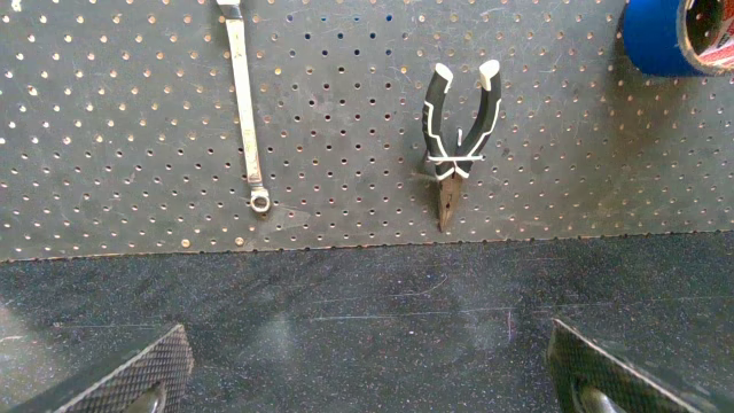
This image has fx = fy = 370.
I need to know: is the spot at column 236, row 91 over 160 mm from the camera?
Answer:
yes
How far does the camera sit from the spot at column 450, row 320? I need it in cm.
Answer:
about 29.6 cm
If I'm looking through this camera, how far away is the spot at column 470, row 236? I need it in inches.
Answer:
about 15.0 in
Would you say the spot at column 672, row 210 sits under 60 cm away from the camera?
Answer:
yes
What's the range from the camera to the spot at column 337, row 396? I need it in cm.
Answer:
about 24.1 cm
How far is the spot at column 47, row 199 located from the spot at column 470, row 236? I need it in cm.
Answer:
about 40.3 cm
